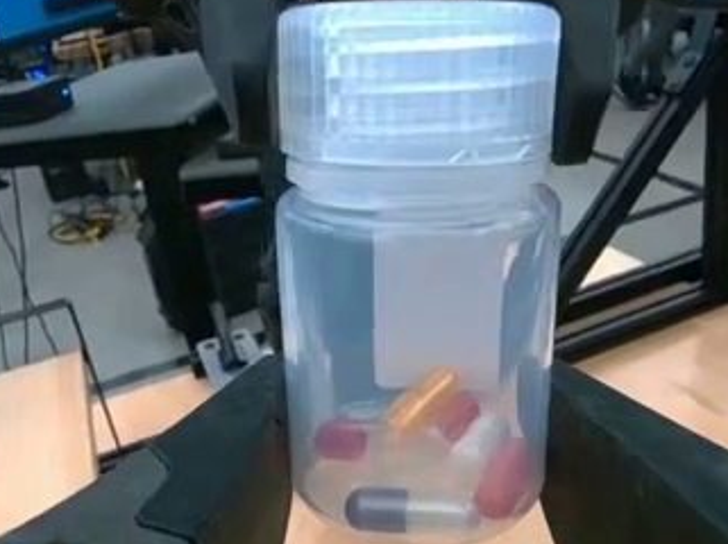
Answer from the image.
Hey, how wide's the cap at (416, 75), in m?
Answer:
0.017
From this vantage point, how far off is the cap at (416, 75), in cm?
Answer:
7.4
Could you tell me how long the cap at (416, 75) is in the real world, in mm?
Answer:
29
